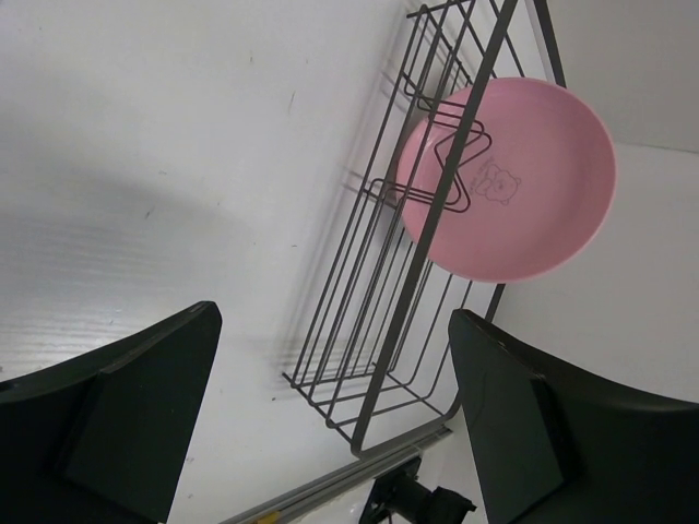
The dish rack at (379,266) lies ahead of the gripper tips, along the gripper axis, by twenty-three centimetres.
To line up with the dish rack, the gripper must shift right.
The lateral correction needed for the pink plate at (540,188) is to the right.
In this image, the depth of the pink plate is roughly forty-one centimetres.
